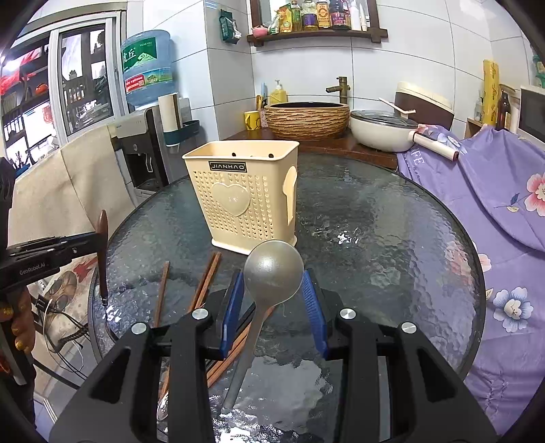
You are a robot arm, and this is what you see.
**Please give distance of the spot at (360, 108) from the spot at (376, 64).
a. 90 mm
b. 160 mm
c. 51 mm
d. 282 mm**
d

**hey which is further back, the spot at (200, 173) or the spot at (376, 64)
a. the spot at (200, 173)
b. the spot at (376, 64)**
b

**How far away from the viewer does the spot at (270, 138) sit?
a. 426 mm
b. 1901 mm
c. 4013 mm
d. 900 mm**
d

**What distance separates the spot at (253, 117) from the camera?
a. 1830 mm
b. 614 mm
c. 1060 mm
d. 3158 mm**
c

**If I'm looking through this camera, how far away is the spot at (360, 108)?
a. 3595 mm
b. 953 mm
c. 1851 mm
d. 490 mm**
b

